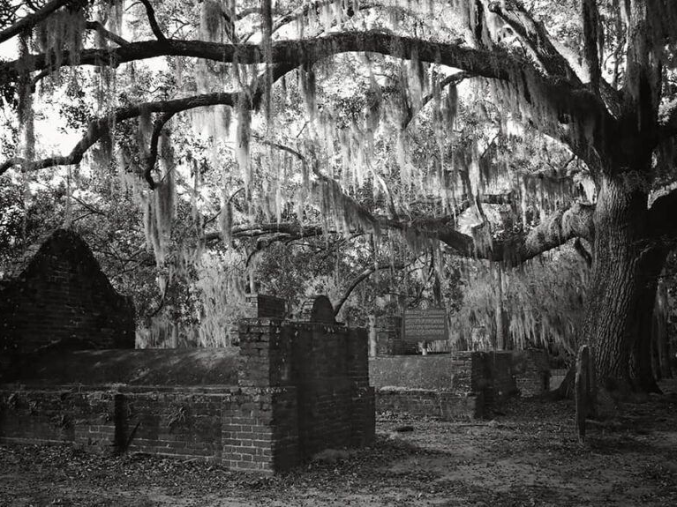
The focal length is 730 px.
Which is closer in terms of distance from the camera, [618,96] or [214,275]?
[618,96]

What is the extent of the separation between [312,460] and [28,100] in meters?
5.80

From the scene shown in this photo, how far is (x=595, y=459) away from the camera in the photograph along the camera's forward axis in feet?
30.9

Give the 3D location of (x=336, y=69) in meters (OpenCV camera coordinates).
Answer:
(-0.04, -4.36, 17.17)

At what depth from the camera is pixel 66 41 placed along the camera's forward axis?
346 inches

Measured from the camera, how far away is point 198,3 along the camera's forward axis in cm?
1336

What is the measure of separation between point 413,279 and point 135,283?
12.6 meters

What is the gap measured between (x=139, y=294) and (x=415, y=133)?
28.2 ft

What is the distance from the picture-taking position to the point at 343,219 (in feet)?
58.2

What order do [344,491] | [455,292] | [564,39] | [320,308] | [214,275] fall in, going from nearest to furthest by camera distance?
1. [344,491]
2. [320,308]
3. [564,39]
4. [214,275]
5. [455,292]

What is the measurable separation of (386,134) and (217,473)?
35.0 ft

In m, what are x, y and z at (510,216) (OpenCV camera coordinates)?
(5.21, -1.12, 22.15)

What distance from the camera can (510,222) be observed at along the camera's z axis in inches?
884

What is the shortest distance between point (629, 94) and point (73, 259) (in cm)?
1053

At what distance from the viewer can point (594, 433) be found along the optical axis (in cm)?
1149

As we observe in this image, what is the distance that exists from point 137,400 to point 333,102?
9.77 meters

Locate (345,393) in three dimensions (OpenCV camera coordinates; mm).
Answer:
(98, 1966, 10184)

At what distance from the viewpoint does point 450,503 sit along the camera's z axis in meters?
7.01

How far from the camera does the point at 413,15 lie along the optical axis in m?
13.9

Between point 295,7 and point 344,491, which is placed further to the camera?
point 295,7

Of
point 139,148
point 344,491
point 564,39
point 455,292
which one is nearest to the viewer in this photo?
point 344,491

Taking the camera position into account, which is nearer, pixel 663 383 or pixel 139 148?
pixel 139 148

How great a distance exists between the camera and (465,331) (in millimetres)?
31405
